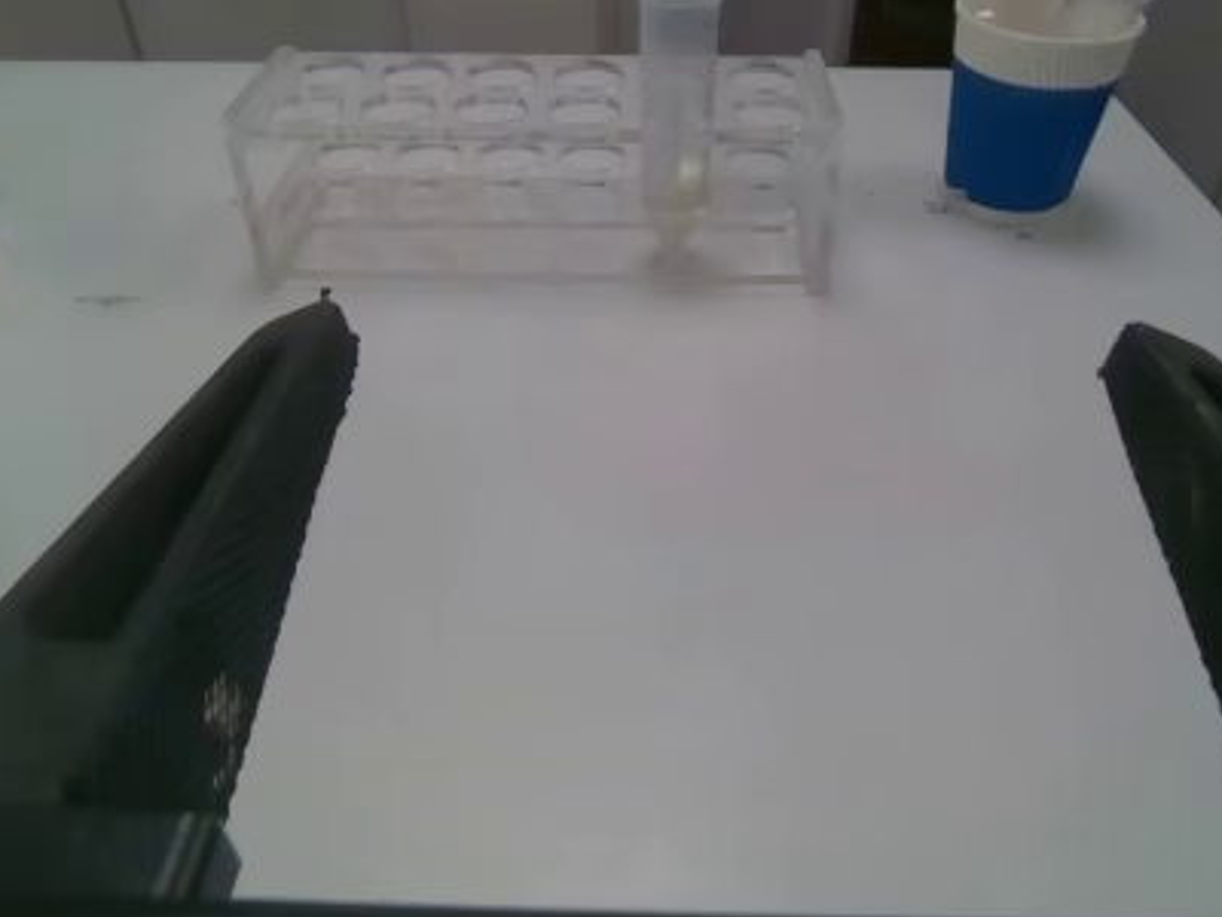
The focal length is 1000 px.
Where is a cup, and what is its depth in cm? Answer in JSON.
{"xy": [1043, 47], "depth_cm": 39.7}
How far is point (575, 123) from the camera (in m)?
0.39
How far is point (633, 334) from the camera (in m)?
0.39
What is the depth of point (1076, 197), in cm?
47.3
